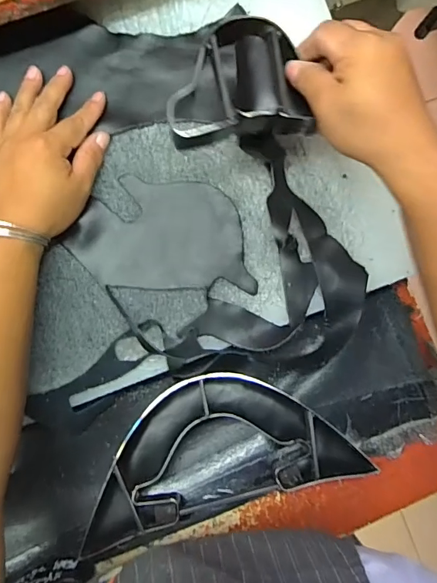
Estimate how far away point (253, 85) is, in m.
0.333
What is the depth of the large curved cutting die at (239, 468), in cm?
42.1
